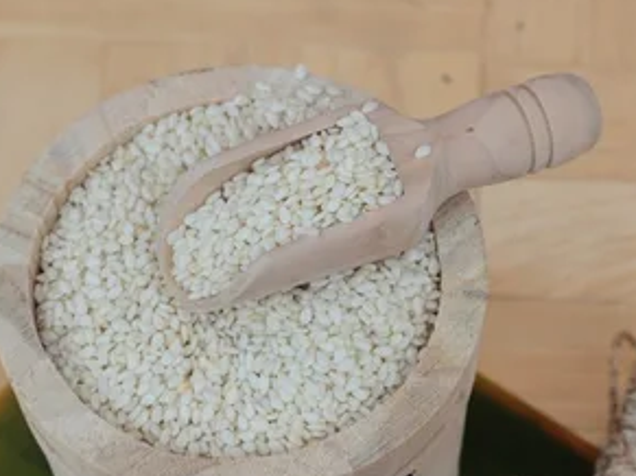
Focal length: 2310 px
true width of the wooden scoop located at column 418, row 162	1.3 inches.
the wooden scoop located at column 418, row 162 observed depth	22.1 inches.
the wooden scoop located at column 418, row 162 overall length	4.5 inches.
grip width for the pile of sesame seeds located at column 245, row 346	3.8 inches.
distance from camera to the pile of sesame seeds located at column 245, row 346	22.4 inches.
spatial distance the pile of sesame seeds located at column 245, row 346 to the jute string knot located at column 606, row 474	5.1 inches.
camera depth of the jute string knot located at column 606, row 474	25.6 inches.
